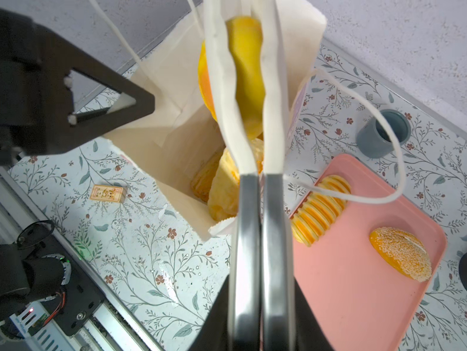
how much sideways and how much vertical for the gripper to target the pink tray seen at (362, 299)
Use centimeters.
Move the gripper 19.0 centimeters to the right and 27.1 centimeters down.

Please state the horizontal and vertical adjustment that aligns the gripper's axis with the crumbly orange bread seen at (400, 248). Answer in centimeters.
The alignment correction needed for the crumbly orange bread seen at (400, 248) in the gripper's own frame is 24.5 centimeters to the right and 17.7 centimeters down.

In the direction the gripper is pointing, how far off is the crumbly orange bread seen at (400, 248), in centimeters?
18.8 centimeters ahead.

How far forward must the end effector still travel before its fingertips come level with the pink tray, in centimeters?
16.4 centimeters ahead.

